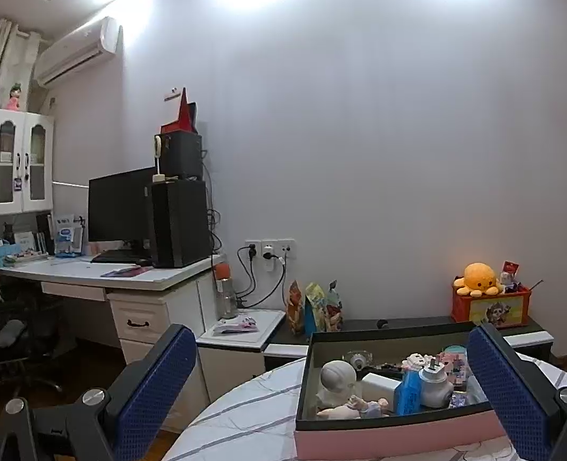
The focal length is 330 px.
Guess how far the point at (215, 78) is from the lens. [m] 1.553 meters
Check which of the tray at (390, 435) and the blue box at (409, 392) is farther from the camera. The blue box
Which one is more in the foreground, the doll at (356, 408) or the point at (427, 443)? The point at (427, 443)
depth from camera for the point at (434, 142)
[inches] 51.7 inches
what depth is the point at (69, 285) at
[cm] 124.6 centimeters
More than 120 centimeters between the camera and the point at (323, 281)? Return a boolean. True
